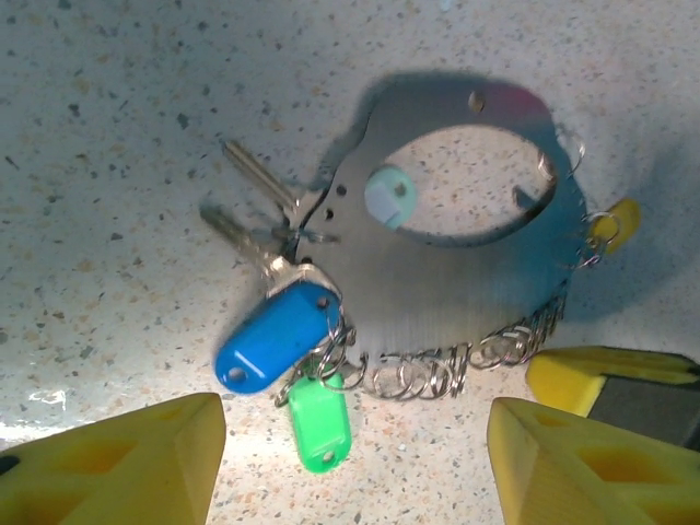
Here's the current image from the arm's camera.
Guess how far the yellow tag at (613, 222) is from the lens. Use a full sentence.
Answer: Relative to the camera, the yellow tag at (613, 222) sits at a depth of 25.3 cm.
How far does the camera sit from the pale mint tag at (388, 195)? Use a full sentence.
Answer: The scene depth at the pale mint tag at (388, 195) is 16.9 cm.
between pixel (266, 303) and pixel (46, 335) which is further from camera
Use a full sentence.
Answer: Between pixel (266, 303) and pixel (46, 335), the greater distance from the camera belongs to pixel (266, 303).
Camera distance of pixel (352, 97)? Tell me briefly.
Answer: Measured from the camera, pixel (352, 97) is 15.6 cm away.
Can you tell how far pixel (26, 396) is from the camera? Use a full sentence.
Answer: The estimated depth of pixel (26, 396) from the camera is 11.8 cm.
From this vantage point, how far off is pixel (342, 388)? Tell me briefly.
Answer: The z-distance from the camera to pixel (342, 388) is 17.1 cm.
